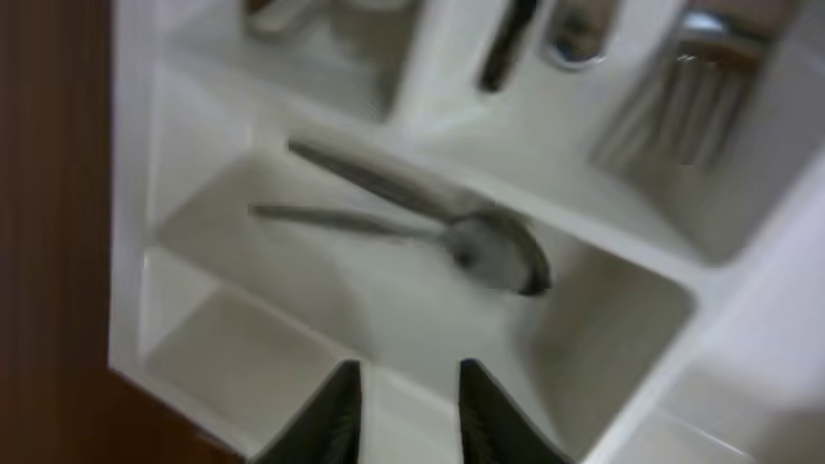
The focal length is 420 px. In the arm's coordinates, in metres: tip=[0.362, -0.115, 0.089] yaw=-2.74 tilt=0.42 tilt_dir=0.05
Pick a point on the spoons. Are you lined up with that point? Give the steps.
Spoons: at (490, 248)
Where the gripper would land: (493, 257)
Gap right in the image ≈ -0.002 m
Gap up in the image ≈ 0.003 m
Image right, in the arm's axes = (cos(yaw), sin(yaw)) = (cos(-2.74), sin(-2.74)) = (-0.920, -0.391)
Image up, in the arm's axes = (-sin(yaw), cos(yaw)) = (0.391, -0.920)
Move = gap right × image right + gap up × image up = -0.002 × (-0.920, -0.391) + 0.003 × (0.391, -0.920) = (0.003, -0.002) m
New position = tip + move = (0.362, -0.115) + (0.003, -0.002) = (0.365, -0.117) m
Distance to move = √(0.003² + (-0.002)²) = 0.004 m
Lined up (within 0.02 m)? 0.004 < 0.02, so yes
